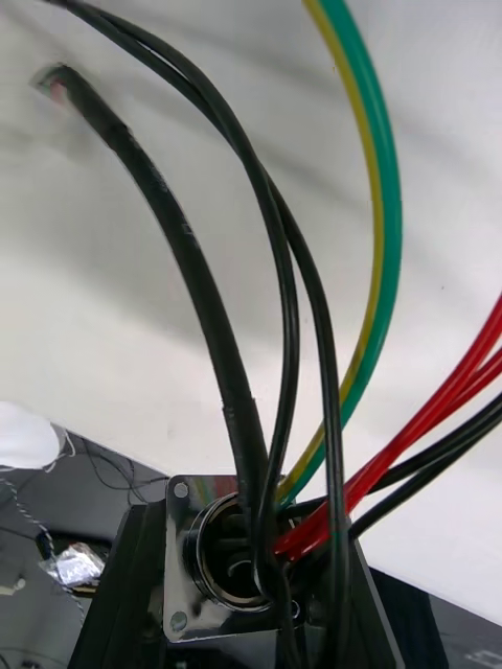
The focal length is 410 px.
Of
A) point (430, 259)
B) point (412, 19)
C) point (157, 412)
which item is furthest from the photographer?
point (157, 412)

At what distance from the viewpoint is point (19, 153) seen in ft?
0.337

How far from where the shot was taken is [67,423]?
167 mm

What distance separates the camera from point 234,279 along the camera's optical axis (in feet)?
0.372

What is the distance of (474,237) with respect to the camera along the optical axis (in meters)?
0.095

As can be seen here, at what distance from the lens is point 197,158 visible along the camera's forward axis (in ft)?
0.314

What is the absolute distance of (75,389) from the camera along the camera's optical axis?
0.502 feet

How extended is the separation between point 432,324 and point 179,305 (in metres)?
0.071

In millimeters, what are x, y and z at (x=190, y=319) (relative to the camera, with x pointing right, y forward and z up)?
(-17, 124, 4)

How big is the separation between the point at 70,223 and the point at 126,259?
17 mm

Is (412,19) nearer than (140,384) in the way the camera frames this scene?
Yes

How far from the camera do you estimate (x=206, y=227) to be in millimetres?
106

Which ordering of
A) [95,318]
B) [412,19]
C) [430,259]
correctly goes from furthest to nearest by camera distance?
[95,318]
[430,259]
[412,19]

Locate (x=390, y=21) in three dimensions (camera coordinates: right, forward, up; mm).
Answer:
(26, 75, 58)

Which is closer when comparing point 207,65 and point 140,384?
point 207,65

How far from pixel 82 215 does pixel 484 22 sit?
0.321 feet

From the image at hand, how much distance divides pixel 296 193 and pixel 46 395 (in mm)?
123

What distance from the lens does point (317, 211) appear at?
98mm

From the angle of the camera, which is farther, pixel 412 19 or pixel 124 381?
pixel 124 381

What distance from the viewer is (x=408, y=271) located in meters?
0.103

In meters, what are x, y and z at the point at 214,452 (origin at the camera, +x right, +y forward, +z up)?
(-0.013, 0.161, -0.047)

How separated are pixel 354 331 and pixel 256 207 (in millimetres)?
46
